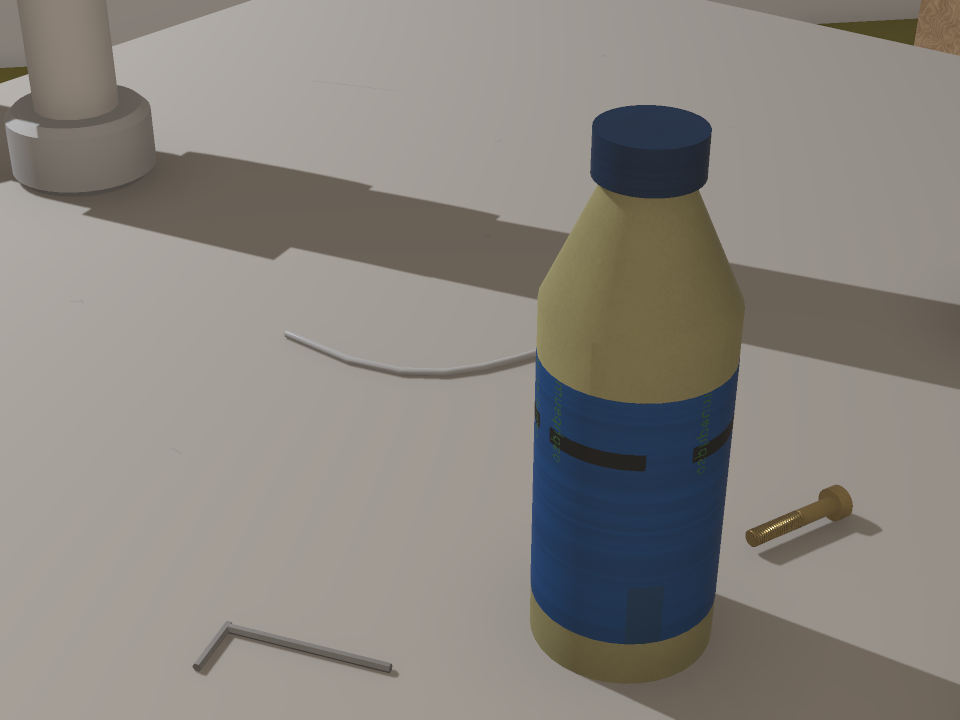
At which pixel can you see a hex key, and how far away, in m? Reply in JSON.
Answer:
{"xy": [287, 644], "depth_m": 0.451}

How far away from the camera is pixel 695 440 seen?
400 millimetres

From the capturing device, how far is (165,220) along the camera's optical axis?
0.707m

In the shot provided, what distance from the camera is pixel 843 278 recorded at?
0.659 m

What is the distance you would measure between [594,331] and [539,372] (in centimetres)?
3.0

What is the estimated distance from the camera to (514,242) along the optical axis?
0.688m

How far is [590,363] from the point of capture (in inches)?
15.31

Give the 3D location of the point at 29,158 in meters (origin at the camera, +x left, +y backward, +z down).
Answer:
(0.215, -0.721, -0.096)

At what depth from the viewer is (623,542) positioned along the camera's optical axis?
1.356 feet

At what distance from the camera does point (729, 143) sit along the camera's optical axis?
2.590 ft

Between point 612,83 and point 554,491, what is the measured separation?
491mm

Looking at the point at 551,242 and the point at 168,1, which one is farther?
the point at 168,1

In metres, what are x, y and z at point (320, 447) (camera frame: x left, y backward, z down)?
(0.057, -0.544, 0.031)

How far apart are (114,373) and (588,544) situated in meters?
0.247

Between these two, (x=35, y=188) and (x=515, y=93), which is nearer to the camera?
(x=35, y=188)

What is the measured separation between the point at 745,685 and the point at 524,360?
194 mm

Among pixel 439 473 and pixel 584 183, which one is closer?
pixel 439 473

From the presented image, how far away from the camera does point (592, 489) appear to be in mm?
408
